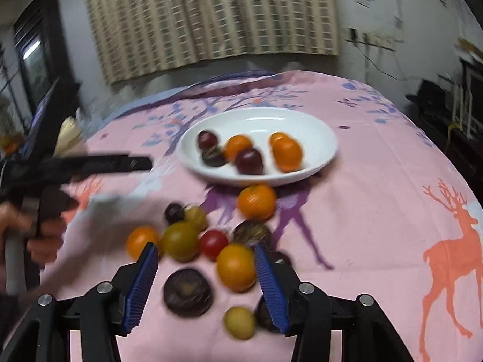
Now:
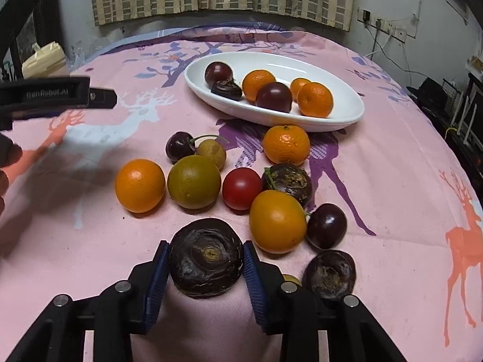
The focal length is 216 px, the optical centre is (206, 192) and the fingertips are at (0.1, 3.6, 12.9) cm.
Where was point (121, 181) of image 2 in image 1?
[131, 243]
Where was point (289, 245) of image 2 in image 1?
[243, 284]
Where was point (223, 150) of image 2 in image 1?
[203, 215]
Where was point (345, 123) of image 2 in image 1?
[315, 169]
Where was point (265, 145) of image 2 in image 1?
[238, 206]
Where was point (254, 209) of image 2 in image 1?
[218, 259]
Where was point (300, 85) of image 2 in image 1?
[275, 141]
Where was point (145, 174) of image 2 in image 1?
[147, 236]
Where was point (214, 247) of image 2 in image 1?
[190, 286]
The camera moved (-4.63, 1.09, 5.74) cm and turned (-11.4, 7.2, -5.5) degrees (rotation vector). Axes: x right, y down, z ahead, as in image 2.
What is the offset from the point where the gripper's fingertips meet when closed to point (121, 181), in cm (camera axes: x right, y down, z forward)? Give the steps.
In image 1: (131, 243)
Lens distortion: too large to triangulate
Estimated depth ≈ 14.3 cm
Right of the camera ≈ -6.0 cm
Down from the camera ≈ -0.8 cm
From the fingertips = (right, down, depth) − fingertips = (-6.0, -0.8, 14.3) − (0.1, 3.6, 12.9) = (-6.1, -4.4, 1.4) cm
Between the fingers? no
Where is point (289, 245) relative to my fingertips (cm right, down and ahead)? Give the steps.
In image 1: (243, 284)
Lens distortion: small
Without the rotation = (243, 284) rotated by (11.4, -7.2, 5.5) degrees = (208, 238)
Parallax in x = 208 − 289 = -81 px
Pixels from centre = 208 − 206 = 2 px
Depth = (focal length × move right − pixels from centre × move ahead) / parallax = (216 × (-4.63) − 2 × 5.74) / (-81) = (-1000.08 − 11.48) / (-81) = -1011.56 / (-81) = 12.5 cm
Right of the camera ≈ 5.2 cm
Down from the camera ≈ 3.3 cm
From the fingertips = (right, down, depth) − fingertips = (5.2, 3.3, 12.5) − (0.1, 3.6, 12.9) = (5.1, -0.3, -0.4) cm
Between the fingers? no
